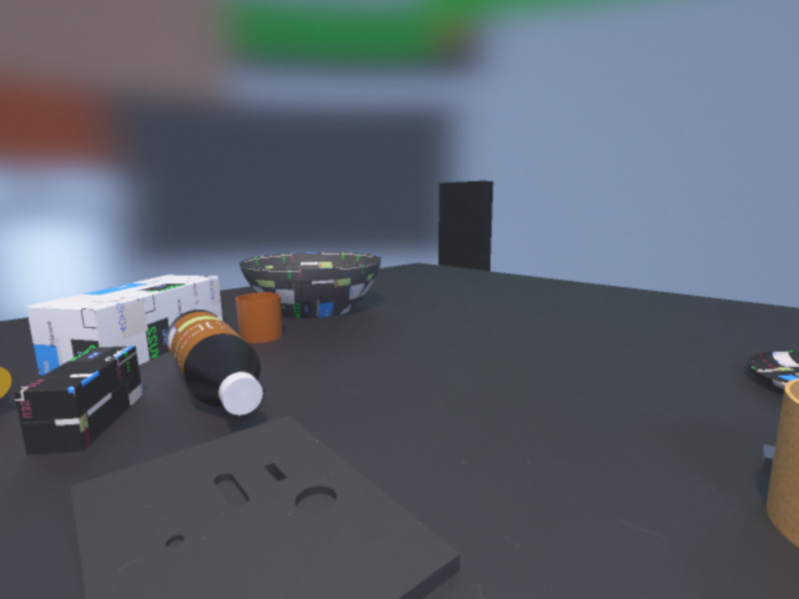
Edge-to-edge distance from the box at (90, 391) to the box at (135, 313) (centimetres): 5
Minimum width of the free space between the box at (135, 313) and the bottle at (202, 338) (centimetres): 4
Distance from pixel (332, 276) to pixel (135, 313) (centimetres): 26
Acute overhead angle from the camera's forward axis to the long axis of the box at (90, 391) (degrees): 7
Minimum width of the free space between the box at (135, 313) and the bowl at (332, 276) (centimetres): 5
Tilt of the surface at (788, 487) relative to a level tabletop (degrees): 89
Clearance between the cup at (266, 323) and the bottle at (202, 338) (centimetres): 5
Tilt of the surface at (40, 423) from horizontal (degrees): 90
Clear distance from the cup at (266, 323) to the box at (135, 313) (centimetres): 5
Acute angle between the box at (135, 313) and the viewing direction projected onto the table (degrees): 11
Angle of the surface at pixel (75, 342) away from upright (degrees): 0
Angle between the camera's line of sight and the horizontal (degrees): 12
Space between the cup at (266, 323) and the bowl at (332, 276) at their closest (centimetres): 3
